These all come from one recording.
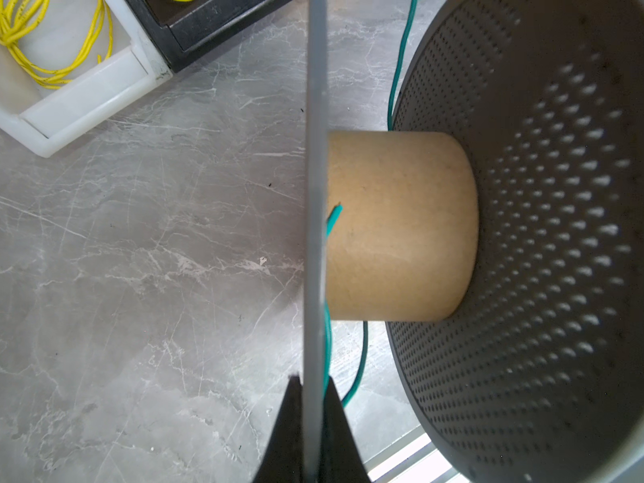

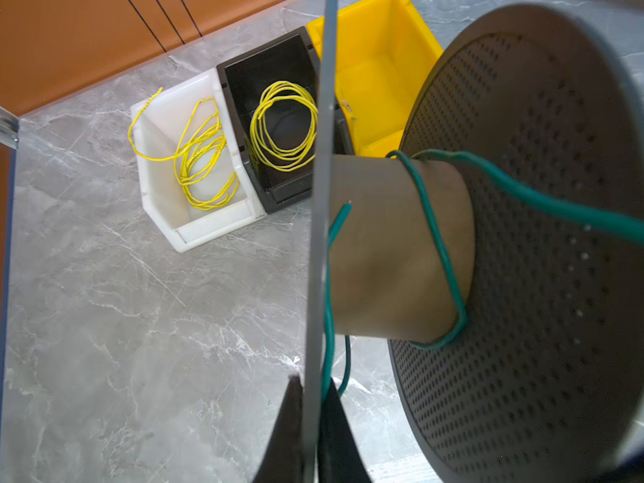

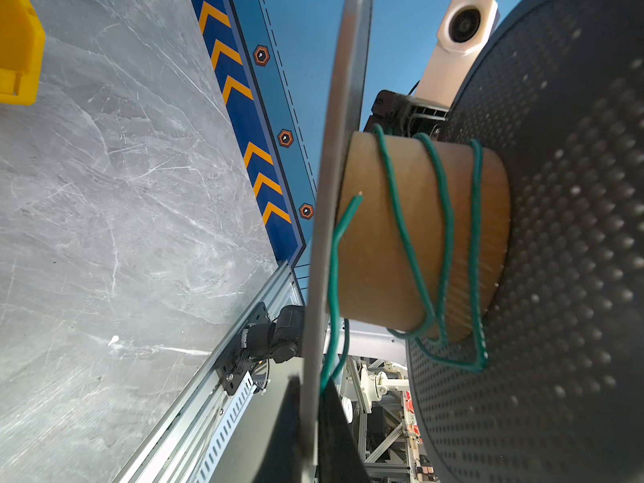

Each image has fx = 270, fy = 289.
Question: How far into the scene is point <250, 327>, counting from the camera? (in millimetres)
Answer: 552 mm

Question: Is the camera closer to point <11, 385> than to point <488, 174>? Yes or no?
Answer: no

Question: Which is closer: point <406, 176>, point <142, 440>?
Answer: point <406, 176>

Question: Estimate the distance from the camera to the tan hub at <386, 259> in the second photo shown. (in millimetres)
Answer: 106 mm

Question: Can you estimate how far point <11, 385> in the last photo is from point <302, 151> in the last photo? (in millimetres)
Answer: 655 mm

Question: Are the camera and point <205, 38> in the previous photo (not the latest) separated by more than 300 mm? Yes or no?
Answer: yes

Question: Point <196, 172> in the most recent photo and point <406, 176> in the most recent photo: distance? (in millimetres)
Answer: 506 mm

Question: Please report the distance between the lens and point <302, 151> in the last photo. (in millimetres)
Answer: 737 mm

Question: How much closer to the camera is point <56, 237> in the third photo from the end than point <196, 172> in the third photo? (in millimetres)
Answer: 282 mm

